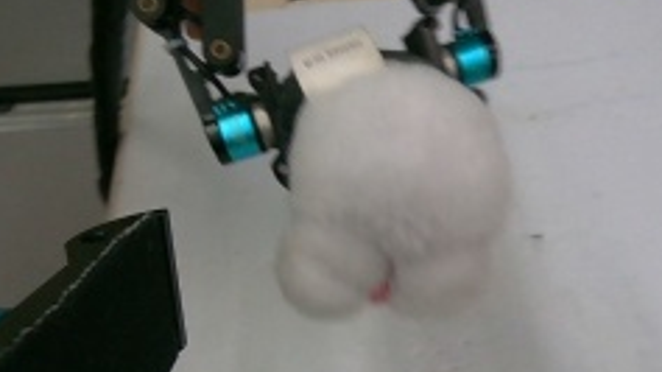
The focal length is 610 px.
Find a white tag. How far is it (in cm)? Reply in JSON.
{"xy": [339, 60], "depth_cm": 12.2}
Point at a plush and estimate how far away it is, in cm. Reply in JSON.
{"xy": [400, 163], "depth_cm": 10.8}
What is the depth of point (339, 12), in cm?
55.3
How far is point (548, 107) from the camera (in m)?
0.461
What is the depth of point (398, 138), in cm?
10.9
